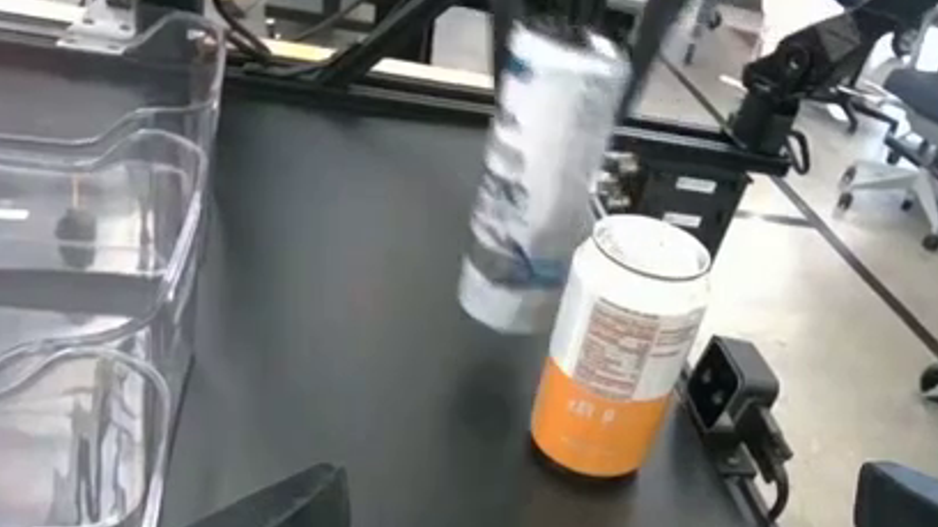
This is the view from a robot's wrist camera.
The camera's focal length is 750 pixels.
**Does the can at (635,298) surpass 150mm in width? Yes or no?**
No.

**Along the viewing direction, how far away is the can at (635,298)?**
Roughly 12.5in from the viewpoint.

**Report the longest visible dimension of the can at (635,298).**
Best guess, 5.0in.

